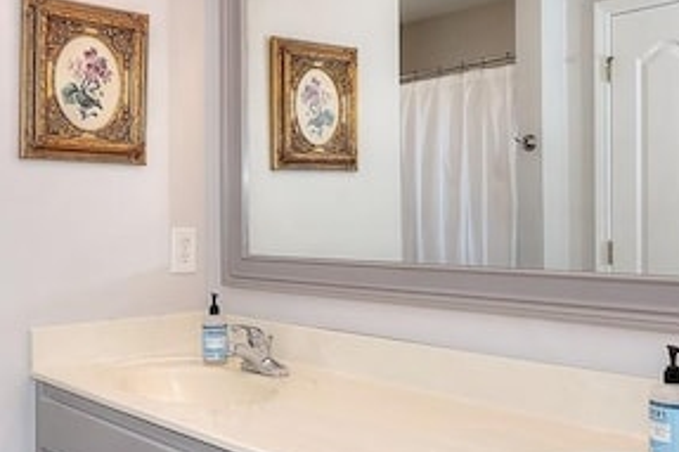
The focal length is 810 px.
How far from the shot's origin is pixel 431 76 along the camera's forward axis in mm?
1833

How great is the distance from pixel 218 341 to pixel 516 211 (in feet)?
2.82

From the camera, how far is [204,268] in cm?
232

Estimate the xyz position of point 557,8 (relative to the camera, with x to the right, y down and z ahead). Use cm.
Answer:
(40, -41, 159)

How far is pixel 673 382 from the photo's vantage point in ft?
4.38

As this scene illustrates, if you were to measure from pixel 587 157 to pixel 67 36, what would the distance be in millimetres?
1276

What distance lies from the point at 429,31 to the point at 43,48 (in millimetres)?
938

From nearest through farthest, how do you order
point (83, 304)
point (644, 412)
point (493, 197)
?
1. point (644, 412)
2. point (493, 197)
3. point (83, 304)

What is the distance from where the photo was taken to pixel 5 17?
1.89 metres

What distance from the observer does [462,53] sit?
5.80ft

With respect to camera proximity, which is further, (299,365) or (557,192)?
(299,365)

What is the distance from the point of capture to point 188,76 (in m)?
2.28

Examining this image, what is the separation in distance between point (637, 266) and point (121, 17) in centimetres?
140

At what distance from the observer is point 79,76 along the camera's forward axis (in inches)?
79.2

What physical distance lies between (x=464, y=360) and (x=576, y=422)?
0.85ft

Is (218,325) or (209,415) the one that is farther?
(218,325)

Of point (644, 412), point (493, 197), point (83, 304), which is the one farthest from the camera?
point (83, 304)

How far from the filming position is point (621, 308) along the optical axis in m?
1.47

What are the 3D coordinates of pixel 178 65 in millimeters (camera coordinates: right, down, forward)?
(-460, -457, 2256)

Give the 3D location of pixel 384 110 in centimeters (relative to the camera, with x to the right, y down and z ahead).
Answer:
(10, -27, 194)

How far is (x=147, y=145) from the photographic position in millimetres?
2173

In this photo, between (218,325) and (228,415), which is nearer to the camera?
(228,415)

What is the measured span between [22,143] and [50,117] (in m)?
0.10
